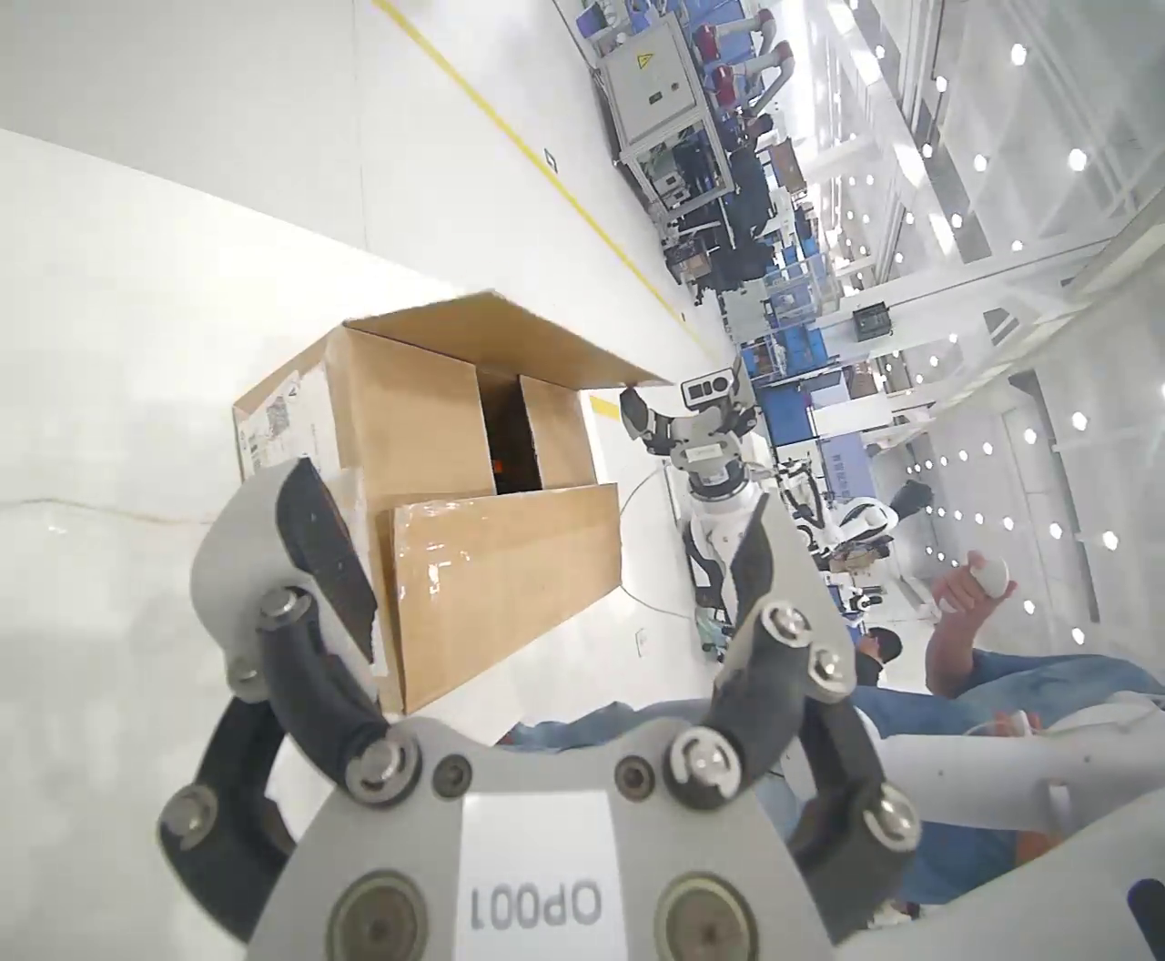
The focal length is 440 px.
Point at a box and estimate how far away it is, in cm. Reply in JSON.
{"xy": [487, 529], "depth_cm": 31.2}
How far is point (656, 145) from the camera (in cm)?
388.6
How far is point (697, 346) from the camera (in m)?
5.271
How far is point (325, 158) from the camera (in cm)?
124.4
